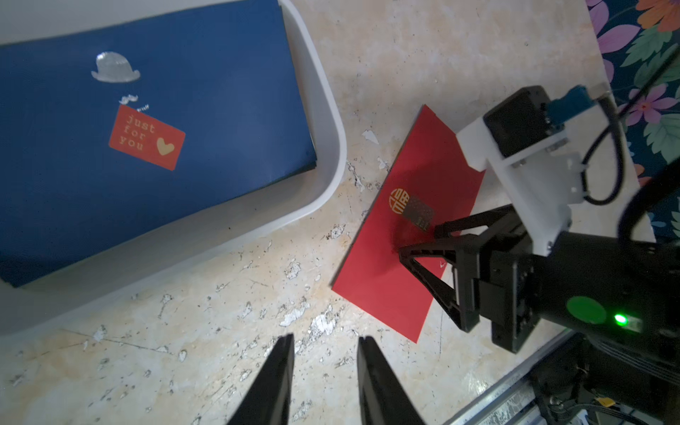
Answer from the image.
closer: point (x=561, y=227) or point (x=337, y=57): Point (x=561, y=227).
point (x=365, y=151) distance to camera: 0.25 m.
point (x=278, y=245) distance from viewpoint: 0.22 m.
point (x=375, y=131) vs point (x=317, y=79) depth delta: 0.08 m.
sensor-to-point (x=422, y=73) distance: 0.28 m.
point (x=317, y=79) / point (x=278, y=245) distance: 0.13 m.
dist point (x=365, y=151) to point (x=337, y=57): 0.10 m.
